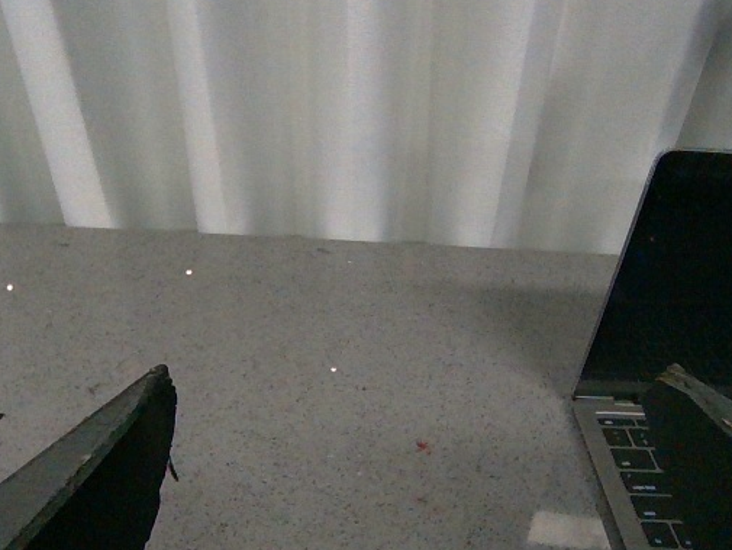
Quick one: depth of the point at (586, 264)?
628 millimetres.
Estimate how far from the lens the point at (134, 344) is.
486 millimetres.
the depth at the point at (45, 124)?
595 millimetres.
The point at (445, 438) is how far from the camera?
413 millimetres.
